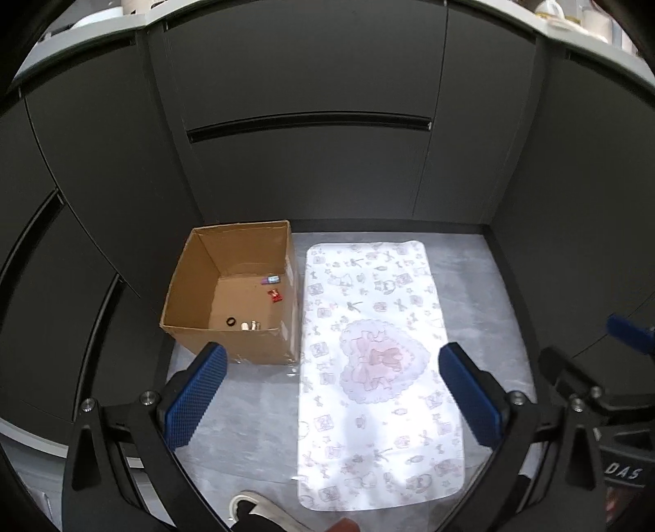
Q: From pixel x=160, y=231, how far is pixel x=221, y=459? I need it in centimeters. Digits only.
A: 58.6
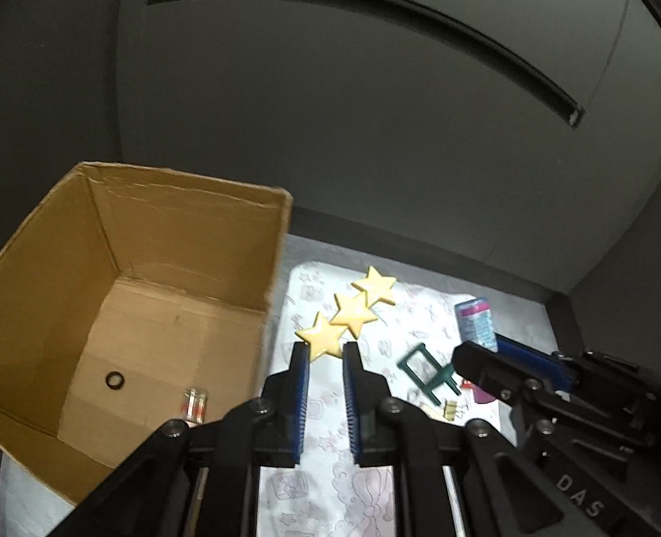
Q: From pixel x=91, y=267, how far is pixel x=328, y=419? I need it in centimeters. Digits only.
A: 35.7
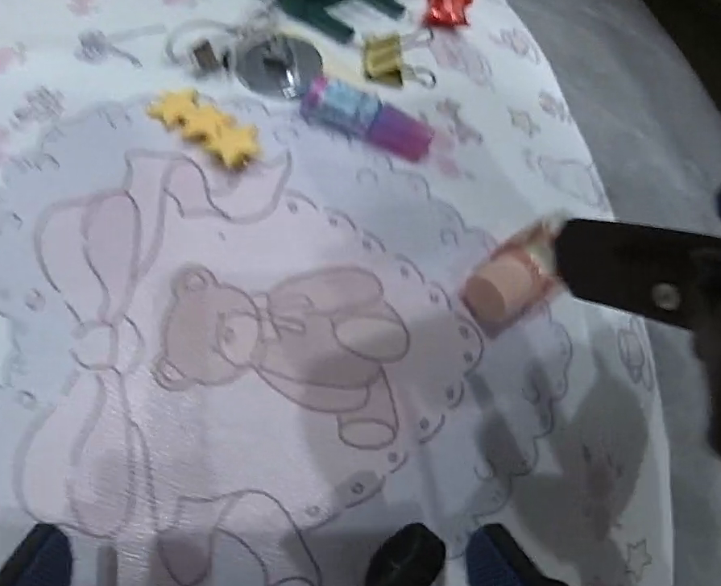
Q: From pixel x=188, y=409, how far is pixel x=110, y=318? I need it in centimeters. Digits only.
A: 4.0
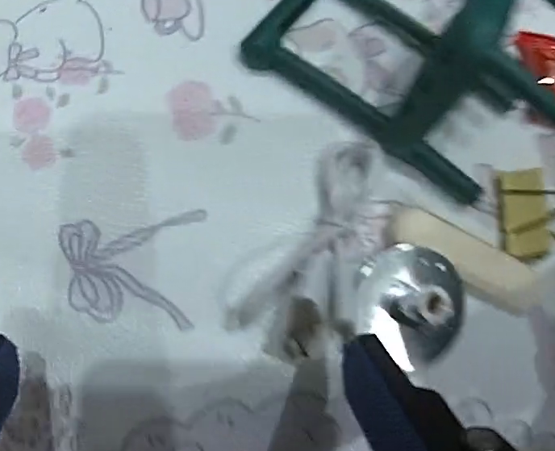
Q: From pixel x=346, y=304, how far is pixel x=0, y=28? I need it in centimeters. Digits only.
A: 15.3
